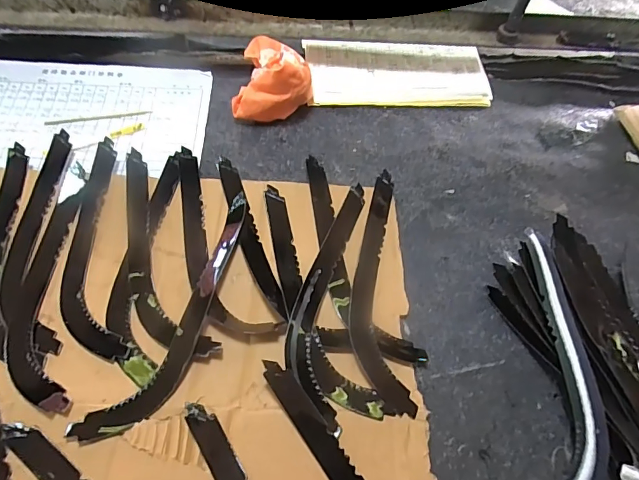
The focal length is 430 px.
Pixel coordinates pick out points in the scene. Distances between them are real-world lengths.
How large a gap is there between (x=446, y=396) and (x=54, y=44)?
1.766 ft

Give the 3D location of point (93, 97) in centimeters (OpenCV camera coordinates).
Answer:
(-24.5, -15.4, 47.2)

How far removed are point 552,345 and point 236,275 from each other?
0.247 m

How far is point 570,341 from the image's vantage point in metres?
0.317

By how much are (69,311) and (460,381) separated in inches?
11.95

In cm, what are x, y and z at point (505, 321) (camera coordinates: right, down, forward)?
(15.0, 6.5, 34.9)

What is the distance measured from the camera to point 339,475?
0.284 meters

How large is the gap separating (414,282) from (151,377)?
217 mm

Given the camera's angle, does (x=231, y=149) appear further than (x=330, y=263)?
Yes

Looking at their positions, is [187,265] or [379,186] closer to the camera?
[187,265]

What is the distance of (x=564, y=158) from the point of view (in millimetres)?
455

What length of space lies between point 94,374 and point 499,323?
309 millimetres

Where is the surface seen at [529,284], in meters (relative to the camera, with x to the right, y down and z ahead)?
(0.164, 0.035, 0.337)

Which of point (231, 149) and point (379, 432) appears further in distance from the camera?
point (231, 149)

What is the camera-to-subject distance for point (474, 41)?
1.627ft

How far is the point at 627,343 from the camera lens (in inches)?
12.72

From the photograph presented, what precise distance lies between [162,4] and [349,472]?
0.482 m

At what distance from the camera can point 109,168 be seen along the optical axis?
406 millimetres

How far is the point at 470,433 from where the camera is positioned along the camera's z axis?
1.004ft

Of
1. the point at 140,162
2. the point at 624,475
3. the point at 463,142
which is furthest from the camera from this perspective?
the point at 463,142

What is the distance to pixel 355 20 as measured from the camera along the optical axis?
491 millimetres

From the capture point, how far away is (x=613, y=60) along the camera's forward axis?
1.835 ft

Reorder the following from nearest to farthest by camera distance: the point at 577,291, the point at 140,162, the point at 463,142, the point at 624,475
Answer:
the point at 624,475 → the point at 577,291 → the point at 140,162 → the point at 463,142
